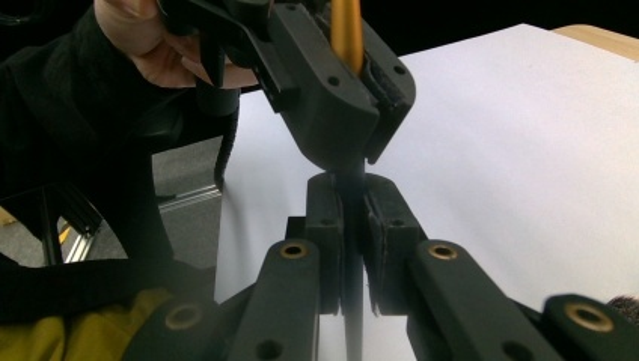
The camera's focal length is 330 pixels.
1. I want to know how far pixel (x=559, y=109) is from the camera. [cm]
34
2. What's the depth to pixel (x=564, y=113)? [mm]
338
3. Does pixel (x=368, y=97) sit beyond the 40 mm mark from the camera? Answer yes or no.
yes
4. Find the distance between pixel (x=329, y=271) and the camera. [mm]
76
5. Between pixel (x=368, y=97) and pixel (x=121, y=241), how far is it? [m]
0.52
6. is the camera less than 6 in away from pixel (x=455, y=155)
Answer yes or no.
no
